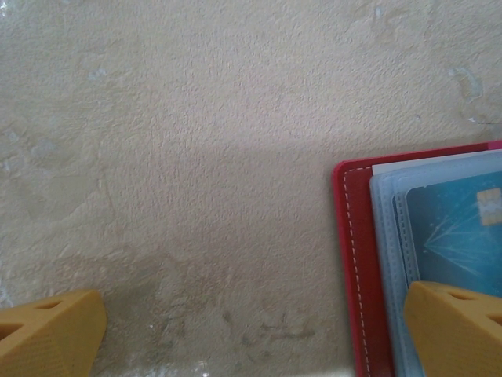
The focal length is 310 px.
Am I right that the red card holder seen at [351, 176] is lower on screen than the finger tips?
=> no
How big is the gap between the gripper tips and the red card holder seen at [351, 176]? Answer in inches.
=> 2.0
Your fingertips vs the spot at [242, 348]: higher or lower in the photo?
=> higher
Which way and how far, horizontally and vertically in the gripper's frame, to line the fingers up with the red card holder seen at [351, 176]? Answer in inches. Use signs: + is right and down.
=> 1.3, -1.2
